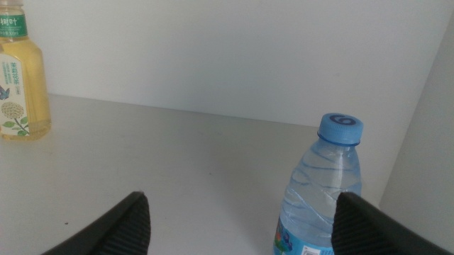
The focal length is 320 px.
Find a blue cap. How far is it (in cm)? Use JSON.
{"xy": [341, 127], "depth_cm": 23.3}
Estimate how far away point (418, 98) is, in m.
0.62
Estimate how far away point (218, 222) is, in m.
0.37
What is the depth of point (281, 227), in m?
0.28
